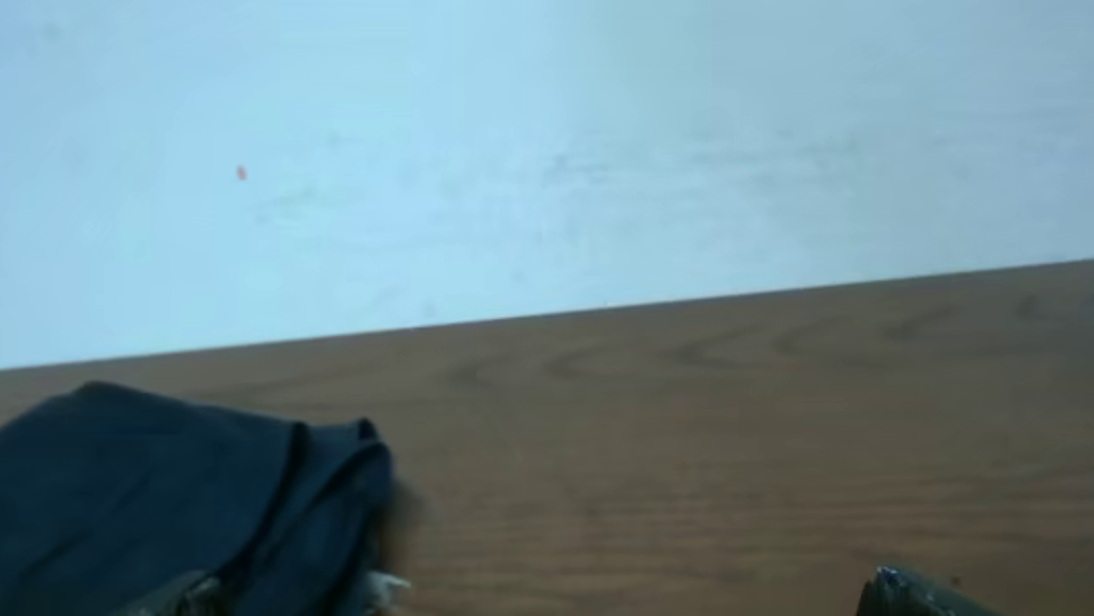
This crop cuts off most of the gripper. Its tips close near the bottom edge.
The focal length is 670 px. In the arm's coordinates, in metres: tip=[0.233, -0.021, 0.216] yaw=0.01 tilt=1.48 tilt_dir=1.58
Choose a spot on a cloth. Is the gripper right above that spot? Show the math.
Cloth: at (135, 488)
Spot straight below the gripper: below the image
Offset right in the image ≈ -0.221 m
Offset up in the image ≈ 0.198 m
Image right, in the arm's axes = (cos(yaw), sin(yaw)) = (cos(0.01), sin(0.01)) = (1.000, 0.010)
Image up, in the arm's axes = (-sin(yaw), cos(yaw)) = (-0.010, 1.000)
Move = offset right * image right + offset up * image up = -0.221 * (1.000, 0.010) + 0.198 * (-0.010, 1.000) = (-0.223, 0.196) m
Target = tip + move = (0.233, -0.021) + (-0.223, 0.196) = (0.010, 0.175) m
Distance to move = sqrt((-0.223)^2 + 0.196^2) = 0.297 m
Lined up (within 0.02 m)? 0.297 >= 0.02, so no
